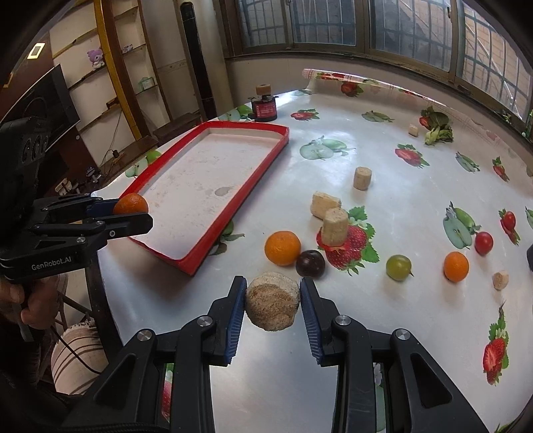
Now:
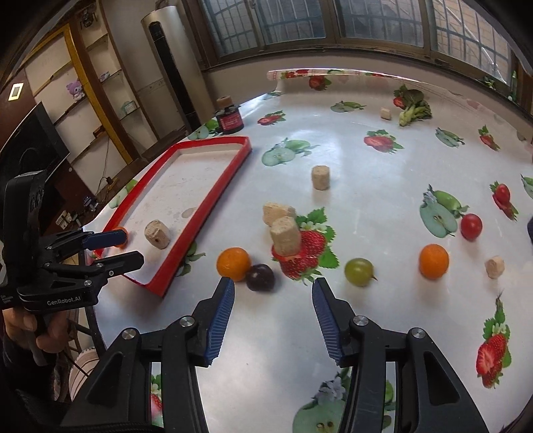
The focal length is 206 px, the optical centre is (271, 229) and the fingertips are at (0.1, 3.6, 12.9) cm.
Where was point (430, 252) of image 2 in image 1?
[455, 258]
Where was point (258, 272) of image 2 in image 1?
[311, 258]
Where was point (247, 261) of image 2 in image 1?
[299, 245]
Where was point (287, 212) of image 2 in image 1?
[338, 204]
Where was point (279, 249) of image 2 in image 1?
[328, 238]
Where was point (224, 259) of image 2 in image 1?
[276, 241]
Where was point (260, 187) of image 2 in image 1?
[300, 177]
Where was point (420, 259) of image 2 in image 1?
[445, 264]
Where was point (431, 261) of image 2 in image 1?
[456, 266]
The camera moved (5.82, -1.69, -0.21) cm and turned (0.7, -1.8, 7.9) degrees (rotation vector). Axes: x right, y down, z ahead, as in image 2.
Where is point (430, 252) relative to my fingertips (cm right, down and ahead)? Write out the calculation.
Same point in image 1: (455, 258)
Lens distortion: too large to triangulate
Estimated depth ~ 15.1 cm
Right of the camera ~ 15.1 cm
Down from the camera ~ 2.2 cm
From the fingertips = (right, down, depth) - fingertips = (15.1, 2.2, 15.1) - (0.1, 3.6, 12.9) = (15.0, -1.4, 2.2) cm
Between the fingers? no
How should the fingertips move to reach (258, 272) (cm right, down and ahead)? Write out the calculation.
Same point in image 1: (311, 258)
Lens distortion: small
Corrected for the turn = (311, 258) rotated by (-0.7, 1.8, -7.9) degrees = (322, 254)
Disparity in x = 322 - 258 = 64 px
Pixels from centre = 322 - 271 = 51 px
Depth = (focal length * move right - pixels from centre * move ahead) / disparity = (206 * 5.82 - 51 * (-0.21)) / 64 = (1198.92 - (-10.71)) / 64 = 1209.63 / 64 = 18.9 cm
Right of the camera = (x - centre x) * depth / focal length = (258 - 271) * 18.9 / 206 = -1.2 cm
Down from the camera = (y - centre y) * depth / focal length = (272 - 229) * 18.9 / 206 = 3.9 cm
From the fingertips = (right, down, depth) - fingertips = (-1.2, 3.9, 18.9) - (0.1, 3.6, 12.9) = (-1.3, 0.3, 6.0) cm
Between the fingers? no
